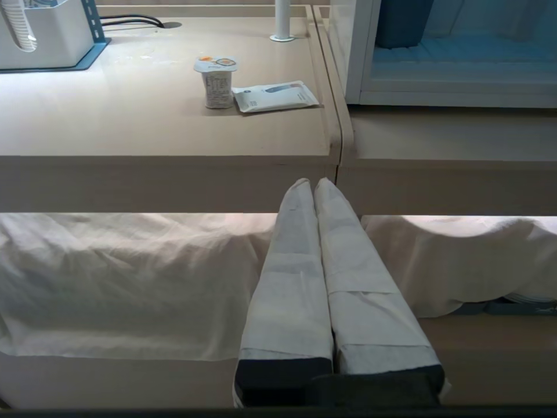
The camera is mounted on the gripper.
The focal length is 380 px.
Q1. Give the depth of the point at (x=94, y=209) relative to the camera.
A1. 537mm

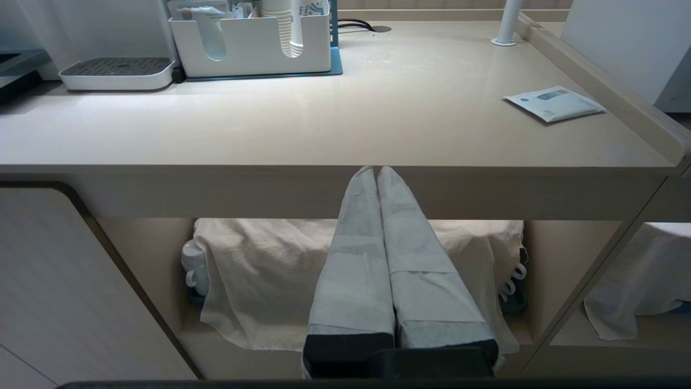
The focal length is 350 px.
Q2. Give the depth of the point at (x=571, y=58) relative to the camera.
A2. 655mm

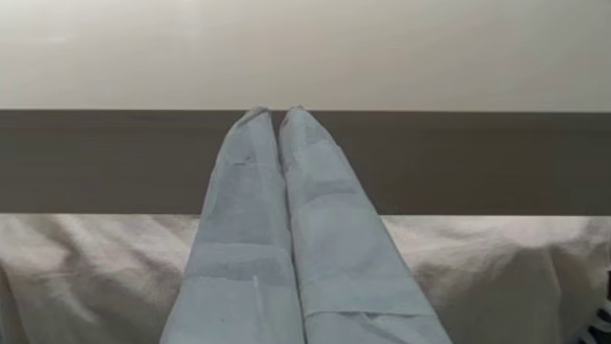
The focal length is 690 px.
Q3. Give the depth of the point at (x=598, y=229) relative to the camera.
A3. 796mm

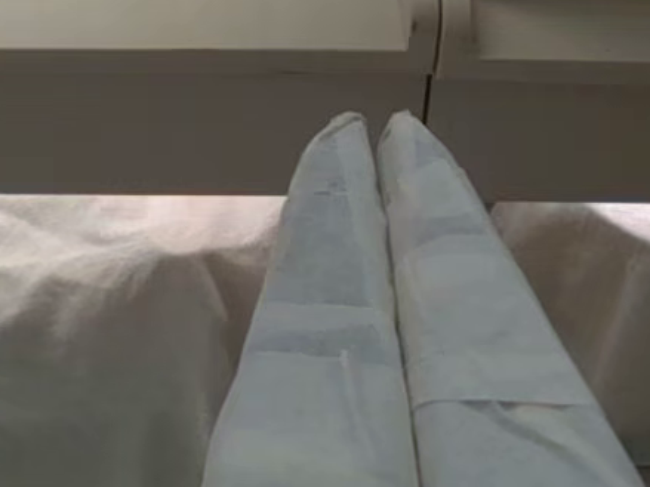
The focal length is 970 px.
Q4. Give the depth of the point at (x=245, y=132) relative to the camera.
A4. 513mm

